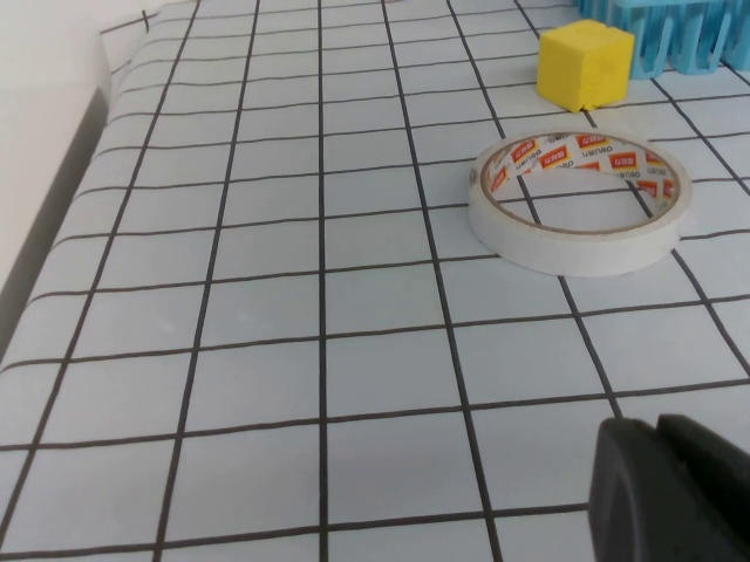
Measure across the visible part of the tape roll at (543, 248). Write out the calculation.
True span ≈ 8.9 cm
Edge pixels: (469, 202), (689, 202)
Span in pixels = 689 − 469 = 220 px
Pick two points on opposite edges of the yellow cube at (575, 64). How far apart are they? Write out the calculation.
True span ≈ 4.7 cm
Edge pixels: (540, 60), (628, 71)
Span in pixels = √((628 − 540)² + (71 − 60)²) = 89 px
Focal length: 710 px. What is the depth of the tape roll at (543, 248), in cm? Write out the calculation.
Distance from the camera = focal length × true span ÷ span in pixels = 710 × 8.9 ÷ 220 = 28.7 cm
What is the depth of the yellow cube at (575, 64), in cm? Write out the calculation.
Distance from the camera = focal length × true span ÷ span in pixels = 710 × 4.7 ÷ 89 = 37.5 cm
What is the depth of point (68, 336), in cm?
28.4
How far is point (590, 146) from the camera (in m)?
0.340
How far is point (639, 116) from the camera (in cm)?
38.5
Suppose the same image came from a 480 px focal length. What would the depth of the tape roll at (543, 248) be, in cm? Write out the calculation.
Distance from the camera = focal length × true span ÷ span in pixels = 480 × 8.9 ÷ 220 = 19.4 cm
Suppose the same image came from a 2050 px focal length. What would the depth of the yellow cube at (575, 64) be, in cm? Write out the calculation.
Distance from the camera = focal length × true span ÷ span in pixels = 2050 × 4.7 ÷ 89 = 108.3 cm
